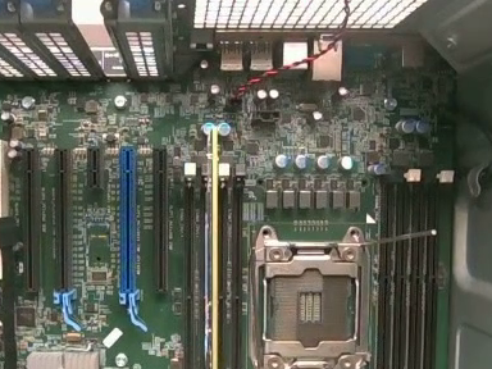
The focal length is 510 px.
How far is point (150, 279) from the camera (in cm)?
32.3
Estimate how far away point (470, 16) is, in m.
0.228
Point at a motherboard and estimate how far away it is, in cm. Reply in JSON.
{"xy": [327, 181], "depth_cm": 32.0}
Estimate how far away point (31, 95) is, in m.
0.319
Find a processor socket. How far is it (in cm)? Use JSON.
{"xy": [310, 286], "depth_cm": 32.0}
